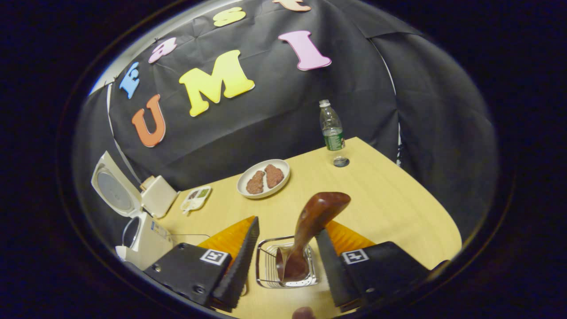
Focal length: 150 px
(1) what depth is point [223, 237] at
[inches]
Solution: Its depth is about 3.7 in.
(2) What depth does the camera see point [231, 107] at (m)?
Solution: It's 0.575 m away.
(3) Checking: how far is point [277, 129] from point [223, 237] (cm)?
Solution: Roughly 58.6 cm.
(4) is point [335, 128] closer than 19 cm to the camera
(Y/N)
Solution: N.
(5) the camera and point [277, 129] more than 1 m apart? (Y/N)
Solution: N.
